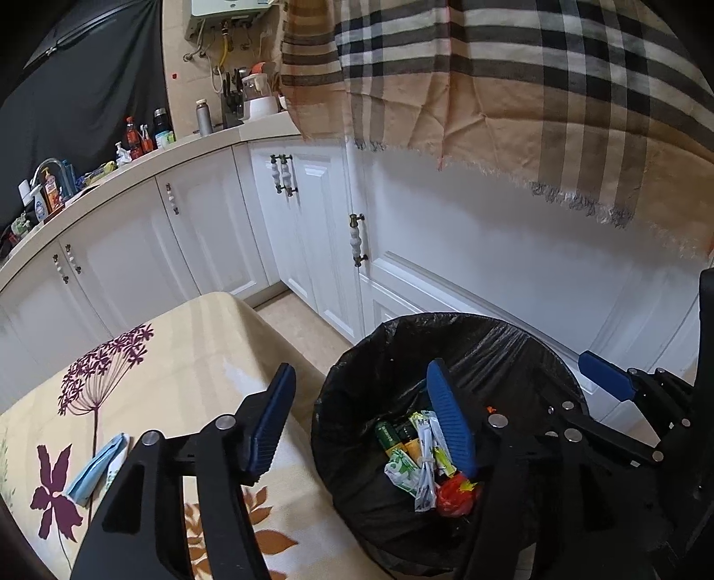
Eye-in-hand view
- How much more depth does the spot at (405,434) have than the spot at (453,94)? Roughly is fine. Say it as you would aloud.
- ten centimetres
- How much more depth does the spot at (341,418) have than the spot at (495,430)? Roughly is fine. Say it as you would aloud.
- nineteen centimetres
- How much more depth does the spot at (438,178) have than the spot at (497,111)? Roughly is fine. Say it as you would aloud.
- sixteen centimetres
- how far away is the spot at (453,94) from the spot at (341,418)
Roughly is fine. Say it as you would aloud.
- thirty-five centimetres
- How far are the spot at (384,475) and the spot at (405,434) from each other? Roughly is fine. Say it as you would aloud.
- seven centimetres
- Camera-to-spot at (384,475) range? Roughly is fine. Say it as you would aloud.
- twenty-five centimetres
